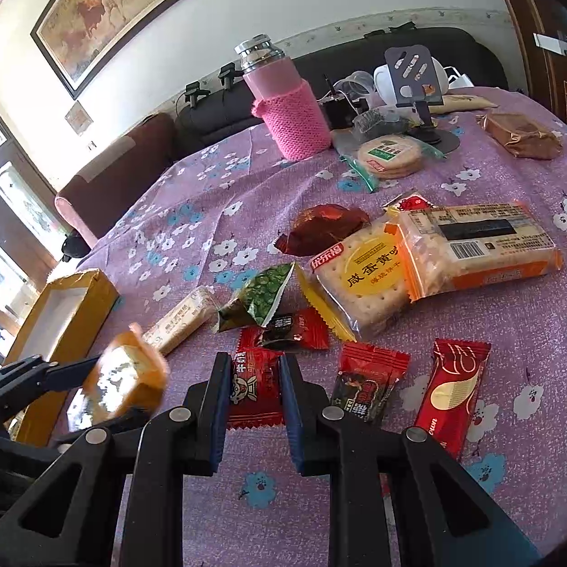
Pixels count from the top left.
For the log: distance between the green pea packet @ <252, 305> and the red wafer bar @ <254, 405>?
The vector from the green pea packet @ <252, 305> to the red wafer bar @ <254, 405> has a length of 8.3 centimeters.
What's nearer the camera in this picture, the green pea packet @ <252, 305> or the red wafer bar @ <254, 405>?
Out of the green pea packet @ <252, 305> and the red wafer bar @ <254, 405>, closest to the camera is the red wafer bar.
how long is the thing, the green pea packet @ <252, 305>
A ruler laid along the green pea packet @ <252, 305> would read about 6.3 centimeters.
